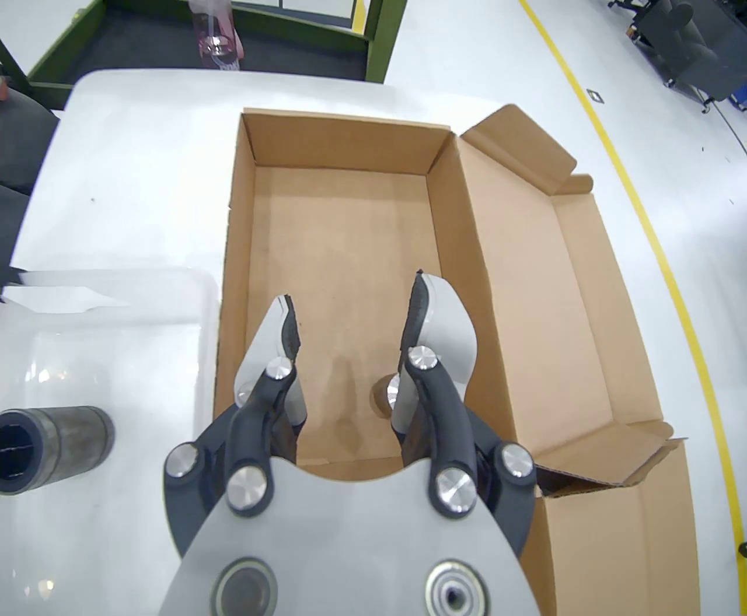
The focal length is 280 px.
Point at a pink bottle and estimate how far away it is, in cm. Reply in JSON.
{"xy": [217, 35], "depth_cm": 51.7}
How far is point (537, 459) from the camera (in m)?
0.200
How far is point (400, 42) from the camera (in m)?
1.431
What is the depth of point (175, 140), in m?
0.311
